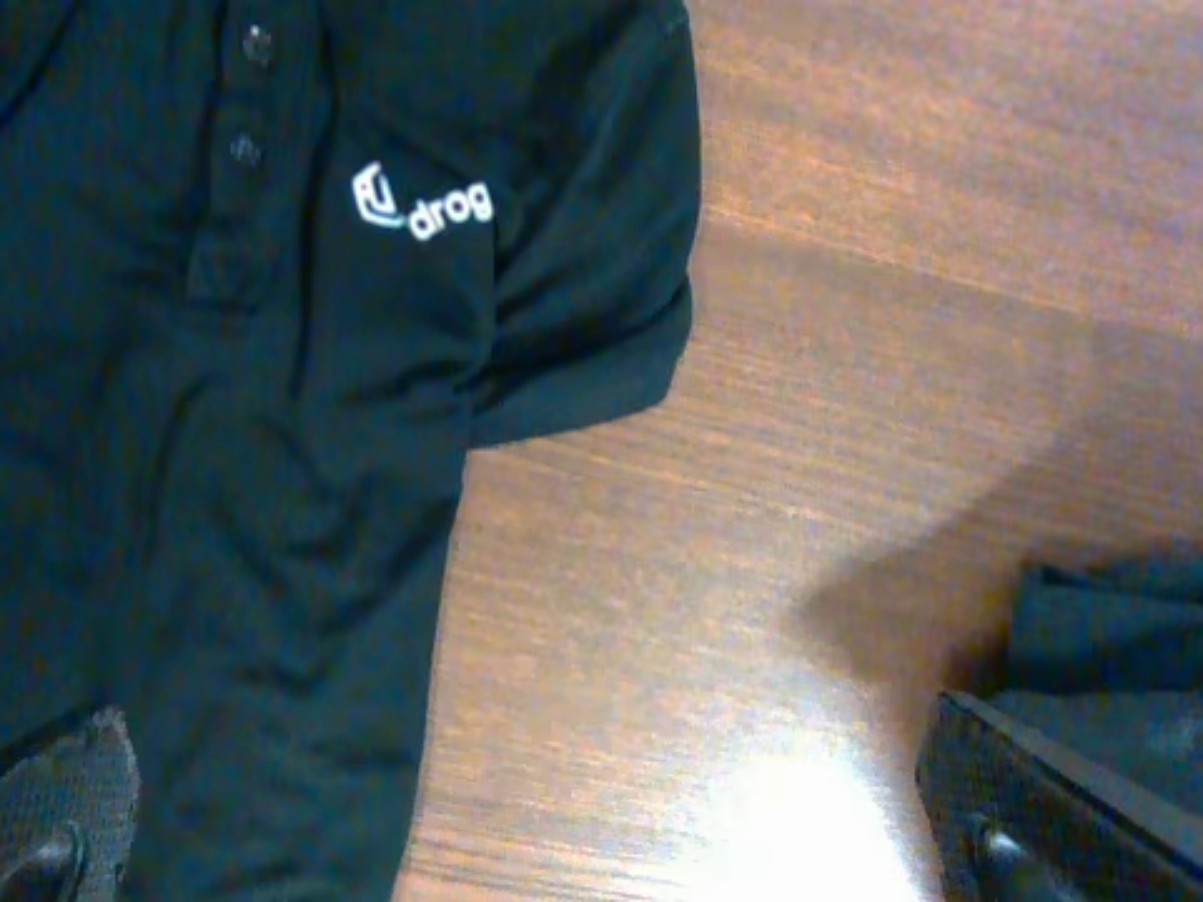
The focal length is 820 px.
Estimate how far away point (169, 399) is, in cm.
28.4
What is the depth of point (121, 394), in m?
0.28
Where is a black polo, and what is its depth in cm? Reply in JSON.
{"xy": [189, 259], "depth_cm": 27.8}
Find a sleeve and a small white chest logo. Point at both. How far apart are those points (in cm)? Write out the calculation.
Sleeve: pixel (600, 201), depth: about 28.1 cm
Small white chest logo: pixel (462, 204), depth: about 27.8 cm
Difference in the image plane: about 4.7 cm
Depth difference = 28.1 - 27.8 = 0.3 cm
Total distance = sqrt(difference in the image plane^2 + depth difference^2) = sqrt(4.7^2 + 0.3^2) = 4.7 cm
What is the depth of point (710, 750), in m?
0.32
